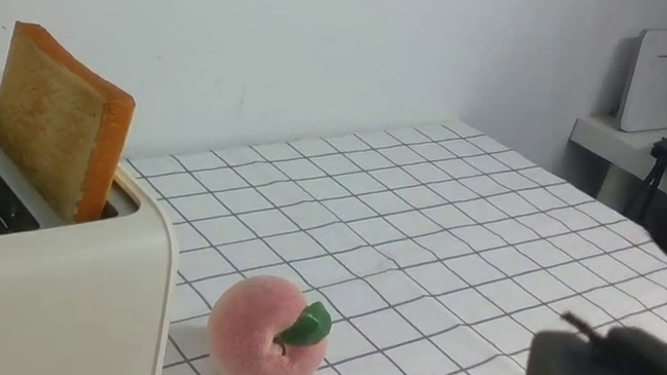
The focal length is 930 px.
What's the distance from my viewpoint to point x=478, y=113?
A: 1195 millimeters
B: 2360 millimeters
C: 9212 millimeters
D: 4663 millimeters
Answer: A
What depth does the camera see point x=97, y=177 at?
A: 696 millimeters
B: 453 millimeters
C: 192 millimeters
D: 295 millimeters
Answer: B
Can you tell how far point x=245, y=55 is from the camera?
A: 901 millimeters
B: 444 millimeters
Answer: A
For this image, determine the depth of point x=93, y=195.
A: 456 millimeters
B: 1529 millimeters
C: 835 millimeters
Answer: A
How far is point x=14, y=117 from me, looking through this camera?
A: 500 millimeters
B: 133 millimeters
C: 258 millimeters
Answer: A
whats closer to the camera point x=149, y=17 or point x=25, y=290
A: point x=25, y=290
B: point x=149, y=17
Answer: A
